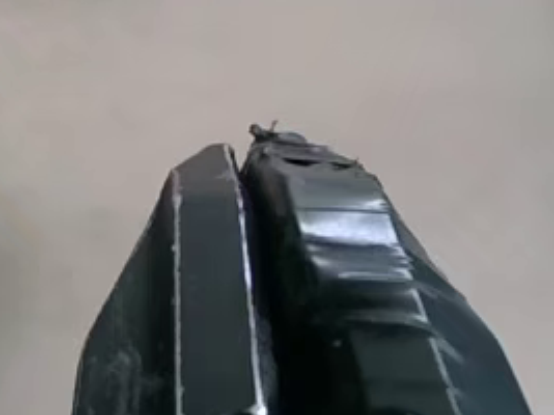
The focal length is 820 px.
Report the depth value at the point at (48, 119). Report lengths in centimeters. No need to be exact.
Approximately 13 cm.
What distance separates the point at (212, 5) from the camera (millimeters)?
Approximately 149 mm.
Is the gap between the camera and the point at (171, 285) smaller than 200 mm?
Yes.
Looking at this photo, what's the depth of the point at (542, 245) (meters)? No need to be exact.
Approximately 0.14 m.
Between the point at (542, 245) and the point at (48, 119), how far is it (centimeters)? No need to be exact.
Approximately 8 cm.
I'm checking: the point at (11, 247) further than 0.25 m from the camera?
No.
